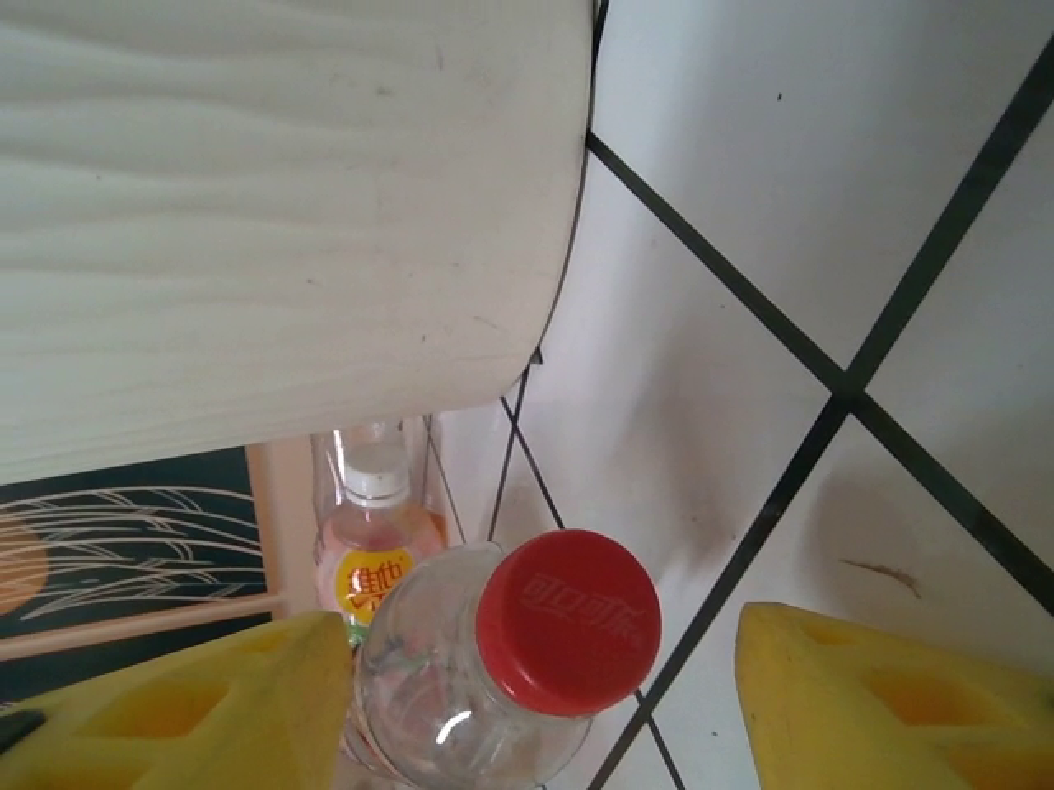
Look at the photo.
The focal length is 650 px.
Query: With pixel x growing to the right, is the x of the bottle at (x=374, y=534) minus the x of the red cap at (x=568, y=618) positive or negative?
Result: negative
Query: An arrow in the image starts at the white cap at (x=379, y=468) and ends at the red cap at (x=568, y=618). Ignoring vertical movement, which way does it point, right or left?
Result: right
